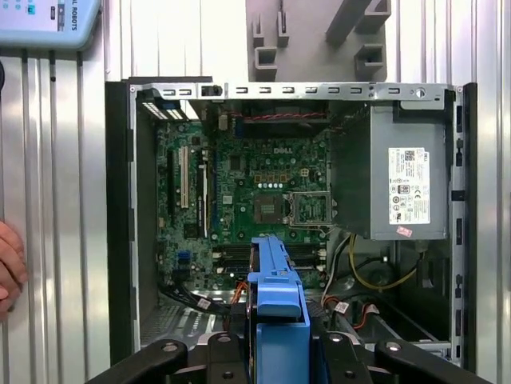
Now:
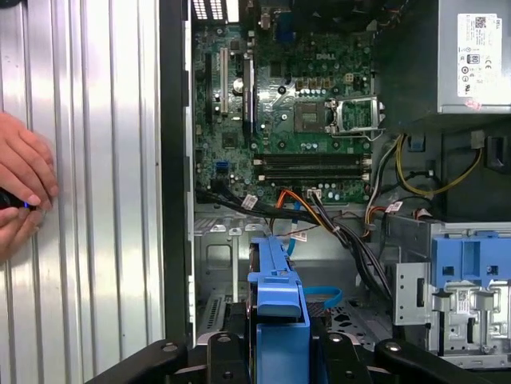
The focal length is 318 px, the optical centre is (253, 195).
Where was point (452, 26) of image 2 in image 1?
[384, 159]
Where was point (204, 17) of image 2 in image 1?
[164, 117]
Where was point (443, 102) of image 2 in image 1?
[376, 229]
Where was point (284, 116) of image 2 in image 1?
[243, 208]
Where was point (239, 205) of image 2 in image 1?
[195, 304]
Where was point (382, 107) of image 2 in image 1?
[334, 204]
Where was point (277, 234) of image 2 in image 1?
hidden
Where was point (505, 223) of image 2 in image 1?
[433, 344]
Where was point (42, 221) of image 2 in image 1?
[12, 306]
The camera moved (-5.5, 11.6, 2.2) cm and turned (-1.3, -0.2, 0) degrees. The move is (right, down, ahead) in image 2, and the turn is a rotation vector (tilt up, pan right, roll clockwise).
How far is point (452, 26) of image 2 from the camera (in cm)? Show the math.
In image 1: (384, 159)
Lens distortion: small
Without the rotation = (384, 159) rotated by (1.3, 0.2, 0) degrees = (386, 152)
Shift in y = 152 - 26 = 126 px
Pixels from centre = 152 - 195 = -43 px
Depth = (focal length * move down - pixels from centre * move ahead) / shift = (318 * 11.6 - (-43) * 2.2) / 126 = (3688.8 - (-94.6)) / 126 = 3783.4 / 126 = 30.0 cm
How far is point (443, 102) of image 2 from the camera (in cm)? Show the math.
In image 1: (376, 229)
Lens distortion: small
Without the rotation = (376, 229) rotated by (1.3, 0.2, 0) degrees = (377, 222)
Shift in y = 222 - 102 = 120 px
Pixels from centre = 222 - 195 = 27 px
Depth = (focal length * move down - pixels from centre * move ahead) / shift = (318 * 11.6 - 27 * 2.2) / 120 = (3688.8 - 59.4) / 120 = 3629.4 / 120 = 30.2 cm
